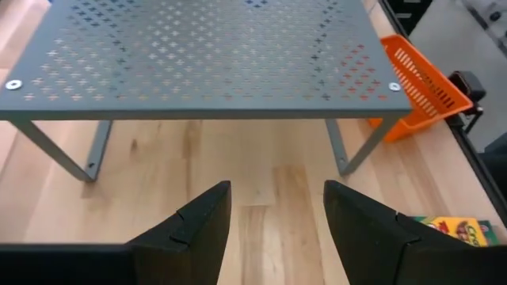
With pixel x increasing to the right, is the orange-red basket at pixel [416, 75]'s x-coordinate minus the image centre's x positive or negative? positive
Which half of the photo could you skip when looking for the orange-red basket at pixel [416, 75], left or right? left
